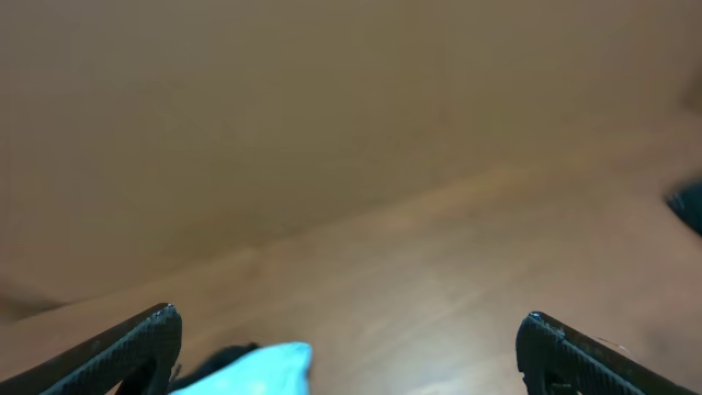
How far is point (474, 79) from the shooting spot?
2.060 ft

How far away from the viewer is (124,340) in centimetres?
7.3

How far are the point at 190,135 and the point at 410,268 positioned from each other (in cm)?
44.9

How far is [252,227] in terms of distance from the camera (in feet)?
2.366

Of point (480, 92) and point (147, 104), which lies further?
point (480, 92)

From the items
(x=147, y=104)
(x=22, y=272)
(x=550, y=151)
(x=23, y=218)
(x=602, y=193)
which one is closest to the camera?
(x=147, y=104)

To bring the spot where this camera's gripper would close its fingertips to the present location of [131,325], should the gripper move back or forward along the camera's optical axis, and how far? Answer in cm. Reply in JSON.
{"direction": "back", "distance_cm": 1.8}

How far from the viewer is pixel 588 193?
0.757 metres

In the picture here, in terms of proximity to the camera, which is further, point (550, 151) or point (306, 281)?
point (550, 151)

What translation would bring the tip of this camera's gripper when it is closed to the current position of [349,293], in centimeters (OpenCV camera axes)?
(-0.4, 14.3, 57.0)

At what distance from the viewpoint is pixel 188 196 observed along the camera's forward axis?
611 millimetres

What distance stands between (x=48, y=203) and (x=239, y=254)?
332 millimetres

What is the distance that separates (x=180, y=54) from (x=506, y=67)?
52.5 cm

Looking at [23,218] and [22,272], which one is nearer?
[23,218]

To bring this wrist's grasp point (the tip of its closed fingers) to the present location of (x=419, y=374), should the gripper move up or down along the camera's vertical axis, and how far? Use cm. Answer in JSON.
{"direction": "down", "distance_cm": 24.2}

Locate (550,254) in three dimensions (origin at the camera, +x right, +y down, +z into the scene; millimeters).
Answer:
(376, 105, 673)

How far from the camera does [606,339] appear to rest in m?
0.559

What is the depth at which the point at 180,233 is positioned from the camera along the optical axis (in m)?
0.670

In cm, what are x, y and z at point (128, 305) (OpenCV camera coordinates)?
(-44.2, 21.2, 70.0)

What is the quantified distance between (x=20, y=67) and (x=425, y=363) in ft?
2.168

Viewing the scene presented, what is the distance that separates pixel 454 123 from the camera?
2.261 ft

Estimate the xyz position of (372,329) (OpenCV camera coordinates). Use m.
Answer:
(0.035, 0.226, 0.613)

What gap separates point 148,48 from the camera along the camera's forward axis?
1.388 ft

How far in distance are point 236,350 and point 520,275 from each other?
0.500m

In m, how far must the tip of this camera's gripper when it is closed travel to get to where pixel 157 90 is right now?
0.479

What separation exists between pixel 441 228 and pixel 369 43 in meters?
0.400

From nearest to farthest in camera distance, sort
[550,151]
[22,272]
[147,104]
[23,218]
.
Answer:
1. [147,104]
2. [23,218]
3. [22,272]
4. [550,151]
